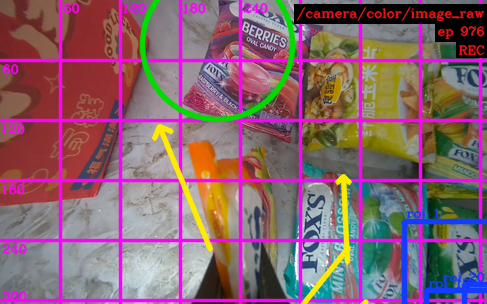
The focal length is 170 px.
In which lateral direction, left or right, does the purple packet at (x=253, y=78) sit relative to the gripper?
Should be right.
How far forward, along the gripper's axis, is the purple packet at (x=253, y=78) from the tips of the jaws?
I'd say 147mm.
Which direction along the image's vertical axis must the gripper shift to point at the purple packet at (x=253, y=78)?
I'd say up.
